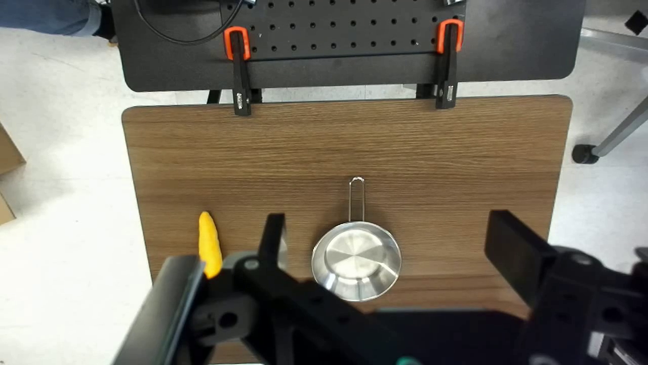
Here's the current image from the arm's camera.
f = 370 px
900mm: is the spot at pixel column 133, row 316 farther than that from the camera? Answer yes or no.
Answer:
yes
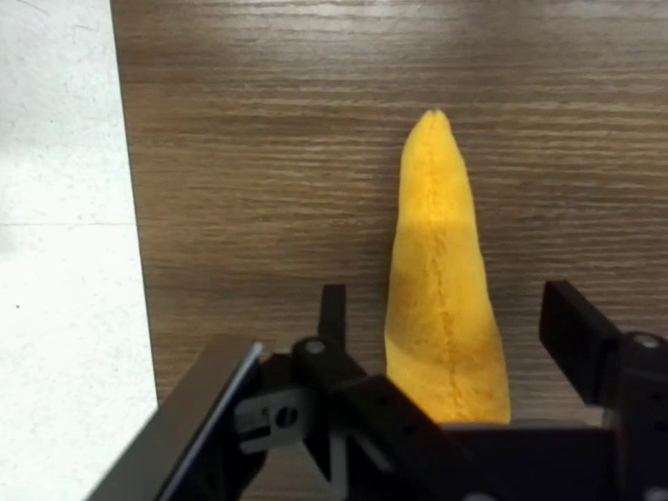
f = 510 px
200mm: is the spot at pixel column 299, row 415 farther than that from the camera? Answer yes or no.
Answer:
no
